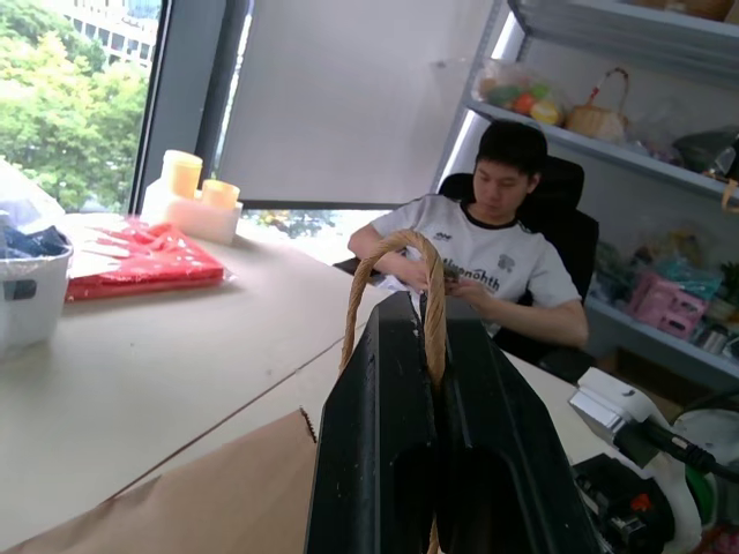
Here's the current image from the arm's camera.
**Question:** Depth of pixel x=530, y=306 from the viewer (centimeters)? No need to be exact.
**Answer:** 113

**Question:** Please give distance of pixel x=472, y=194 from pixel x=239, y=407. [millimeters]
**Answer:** 1027

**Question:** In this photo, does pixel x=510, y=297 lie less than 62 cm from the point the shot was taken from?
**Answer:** No.

